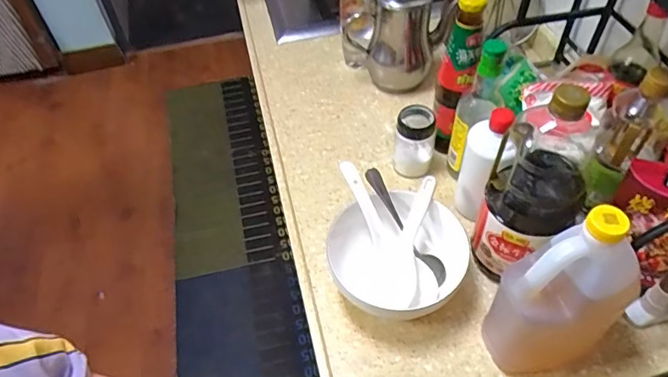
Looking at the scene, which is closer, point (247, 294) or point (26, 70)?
point (247, 294)

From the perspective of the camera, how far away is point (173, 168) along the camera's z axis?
6.544 ft

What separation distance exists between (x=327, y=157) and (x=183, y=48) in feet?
6.993

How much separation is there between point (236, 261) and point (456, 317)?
1160mm

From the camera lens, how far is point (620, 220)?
1.461 ft

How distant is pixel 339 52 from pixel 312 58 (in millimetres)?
59

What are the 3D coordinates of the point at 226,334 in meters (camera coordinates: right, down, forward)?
(-0.327, 0.445, 1.534)

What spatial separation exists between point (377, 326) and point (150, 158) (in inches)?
63.05

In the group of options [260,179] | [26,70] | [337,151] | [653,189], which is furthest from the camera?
[26,70]

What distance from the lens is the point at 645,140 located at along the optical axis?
0.618 meters

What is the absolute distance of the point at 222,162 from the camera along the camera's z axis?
2.011 meters

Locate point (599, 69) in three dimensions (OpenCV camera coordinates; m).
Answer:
(0.396, -0.177, 0.733)

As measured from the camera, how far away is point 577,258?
475 millimetres

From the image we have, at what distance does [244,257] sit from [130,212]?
1.567 ft

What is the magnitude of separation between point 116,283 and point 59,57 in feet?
3.981

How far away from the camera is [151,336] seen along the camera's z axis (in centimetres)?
152.4

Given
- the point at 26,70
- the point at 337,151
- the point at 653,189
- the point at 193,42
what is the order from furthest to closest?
1. the point at 193,42
2. the point at 26,70
3. the point at 337,151
4. the point at 653,189

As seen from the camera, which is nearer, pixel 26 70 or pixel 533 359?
pixel 533 359

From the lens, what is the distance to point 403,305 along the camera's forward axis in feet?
1.958

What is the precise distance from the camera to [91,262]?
1.713 meters

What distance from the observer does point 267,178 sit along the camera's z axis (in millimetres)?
1929

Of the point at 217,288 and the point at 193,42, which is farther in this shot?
the point at 193,42

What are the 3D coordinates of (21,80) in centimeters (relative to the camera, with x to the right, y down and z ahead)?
(-140.8, -48.7, 227.4)
